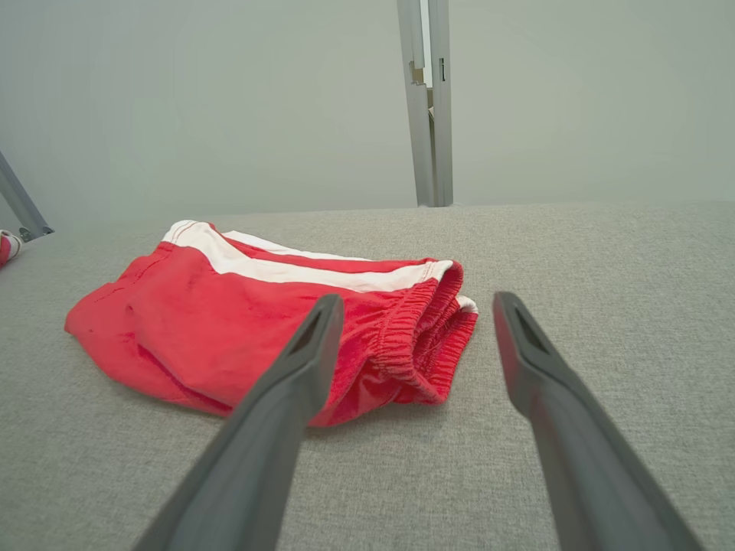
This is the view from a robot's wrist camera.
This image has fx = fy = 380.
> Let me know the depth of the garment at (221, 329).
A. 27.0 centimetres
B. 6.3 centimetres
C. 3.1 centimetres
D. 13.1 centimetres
A.
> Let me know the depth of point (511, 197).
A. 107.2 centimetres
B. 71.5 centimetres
B.
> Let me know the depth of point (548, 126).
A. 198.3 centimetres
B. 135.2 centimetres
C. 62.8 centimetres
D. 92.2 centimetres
C.
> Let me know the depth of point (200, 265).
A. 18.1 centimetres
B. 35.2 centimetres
B.
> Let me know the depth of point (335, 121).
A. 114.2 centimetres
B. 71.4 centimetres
B.
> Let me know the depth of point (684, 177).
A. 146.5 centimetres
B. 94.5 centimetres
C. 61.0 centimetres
C.
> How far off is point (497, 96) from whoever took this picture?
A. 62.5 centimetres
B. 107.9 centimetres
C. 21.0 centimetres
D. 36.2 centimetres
A.
